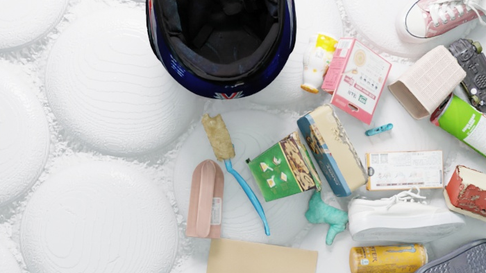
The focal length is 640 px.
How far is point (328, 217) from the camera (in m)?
1.212
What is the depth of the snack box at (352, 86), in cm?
118.6
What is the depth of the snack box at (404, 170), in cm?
124.7
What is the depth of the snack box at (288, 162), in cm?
117.4
